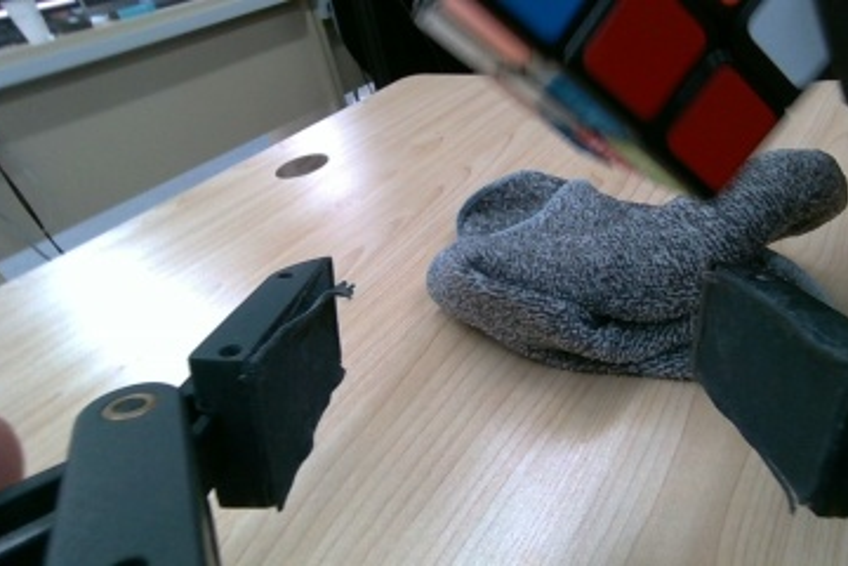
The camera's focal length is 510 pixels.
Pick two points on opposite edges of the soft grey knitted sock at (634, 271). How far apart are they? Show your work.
Actual span ≈ 15.2 cm
Endpoints: (427, 289), (786, 259)
Span in pixels = sqrt((786 - 427)^2 + (289 - 259)^2) = 360 px
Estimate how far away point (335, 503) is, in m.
0.183
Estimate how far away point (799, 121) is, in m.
0.356
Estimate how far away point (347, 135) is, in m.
0.506
